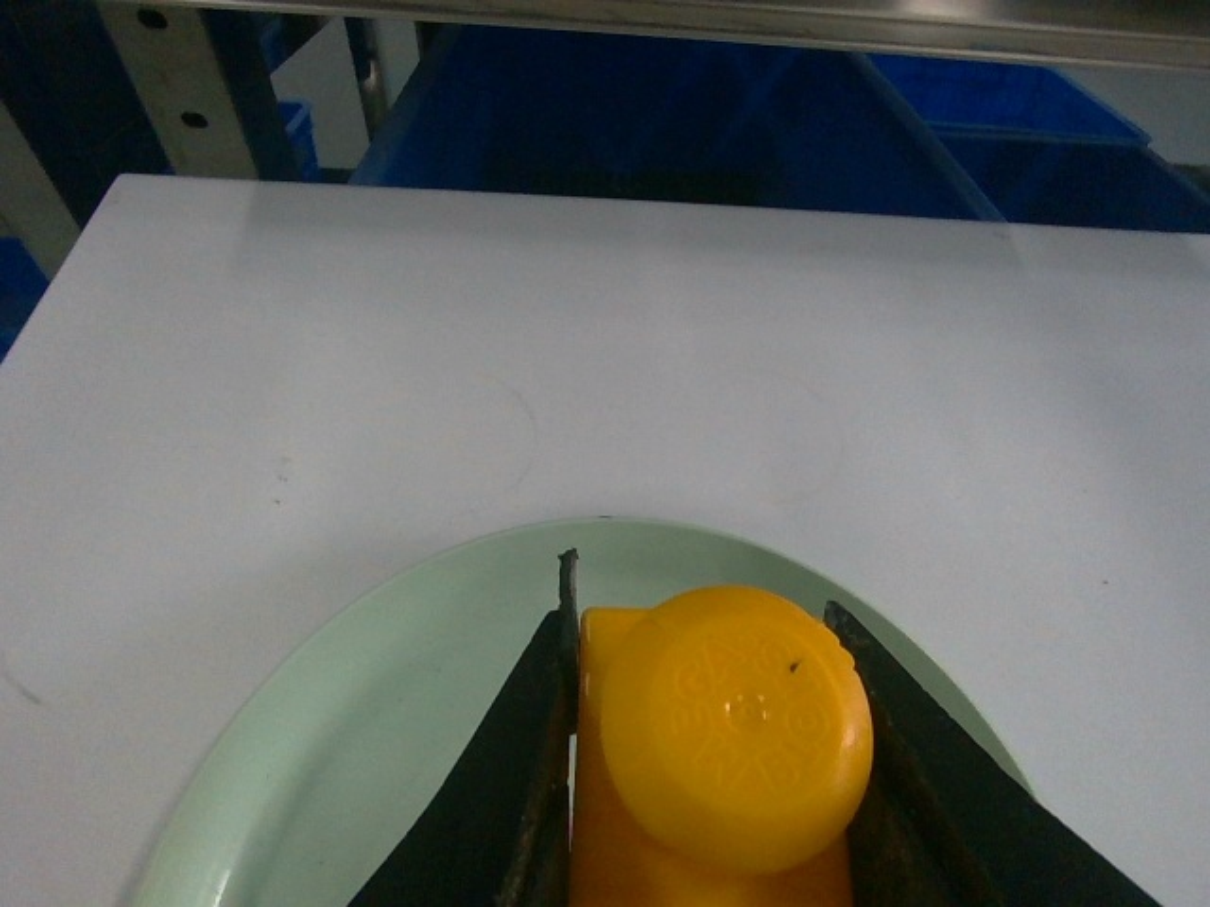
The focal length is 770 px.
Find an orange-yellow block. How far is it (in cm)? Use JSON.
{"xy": [725, 741], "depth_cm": 6.8}
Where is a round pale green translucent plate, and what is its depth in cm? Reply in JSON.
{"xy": [333, 756], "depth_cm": 17.3}
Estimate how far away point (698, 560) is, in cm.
19.8
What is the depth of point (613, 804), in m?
0.073
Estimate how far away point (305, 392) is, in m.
0.240
